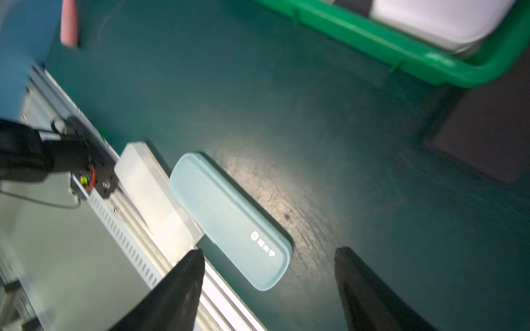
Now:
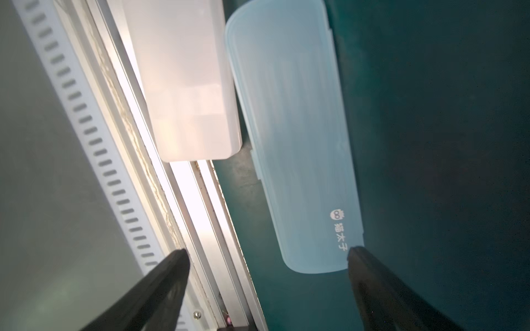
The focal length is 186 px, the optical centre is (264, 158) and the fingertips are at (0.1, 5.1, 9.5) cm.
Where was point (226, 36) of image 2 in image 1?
[170, 186]
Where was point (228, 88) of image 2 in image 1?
[180, 211]
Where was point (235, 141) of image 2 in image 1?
[194, 233]
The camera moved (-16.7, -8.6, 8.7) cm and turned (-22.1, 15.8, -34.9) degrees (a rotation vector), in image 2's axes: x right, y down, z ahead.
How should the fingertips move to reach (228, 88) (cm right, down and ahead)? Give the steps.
Same point in image 1: (180, 211)
Lens distortion: small
Without the rotation = (180, 211) rotated by (22.1, -15.8, 34.9) degrees = (111, 57)
Shift in x = 111 - 228 = -117 px
Pixels from centre = 111 - 264 = -153 px
Depth = (focal length · move right - pixels from centre · move ahead) / shift = (186 · (-16.7) - (-153) · 8.7) / (-117) = (-3106.2 - (-1331.1)) / (-117) = -1775.1 / (-117) = 15.2 cm
Right of the camera ≈ -3.0 cm
Down from the camera ≈ -5.3 cm
Offset = (right, down, depth) - fingertips = (-3.0, -5.3, 15.2) - (0.1, 5.1, 9.5) = (-3.1, -10.4, 5.7) cm
Would the fingertips close on that exact spot? no
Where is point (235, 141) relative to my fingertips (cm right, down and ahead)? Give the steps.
Same point in image 1: (194, 233)
Lens distortion: small
Without the rotation = (194, 233) rotated by (22.1, -15.8, 34.9) degrees = (119, 91)
Shift in x = 119 - 235 = -116 px
Pixels from centre = 119 - 264 = -145 px
Depth = (focal length · move right - pixels from centre · move ahead) / shift = (186 · (-16.7) - (-145) · 8.7) / (-116) = (-3106.2 - (-1261.5)) / (-116) = -1844.7 / (-116) = 15.9 cm
Right of the camera ≈ -2.5 cm
Down from the camera ≈ -1.3 cm
Offset = (right, down, depth) - fingertips = (-2.5, -1.3, 15.9) - (0.1, 5.1, 9.5) = (-2.6, -6.4, 6.4) cm
Would the fingertips close on that exact spot? no
